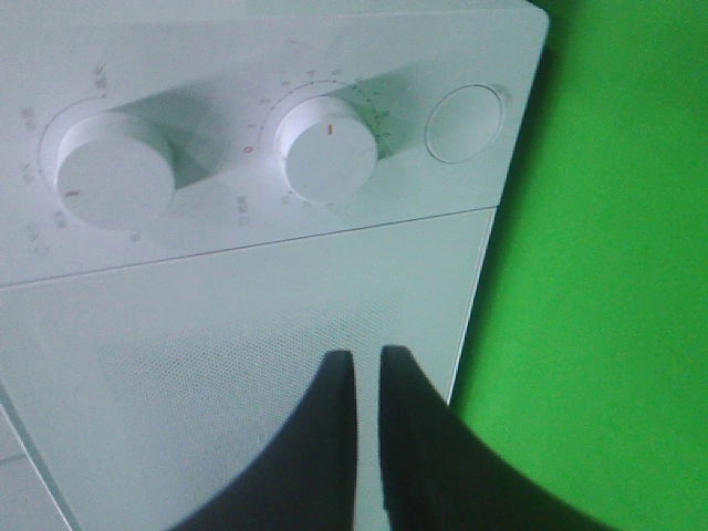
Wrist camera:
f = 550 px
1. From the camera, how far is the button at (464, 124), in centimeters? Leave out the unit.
22
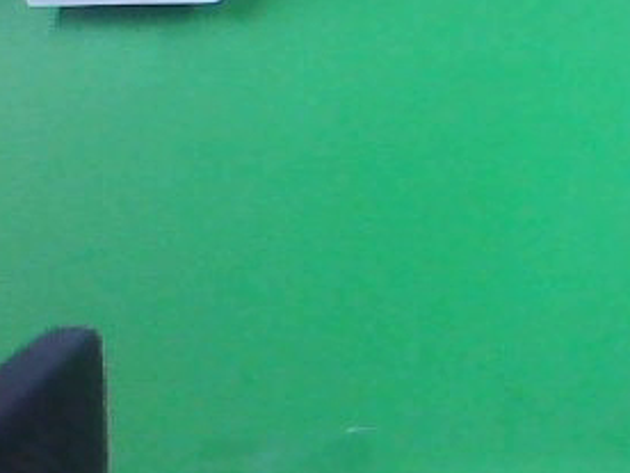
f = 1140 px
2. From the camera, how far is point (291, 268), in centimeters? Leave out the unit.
44
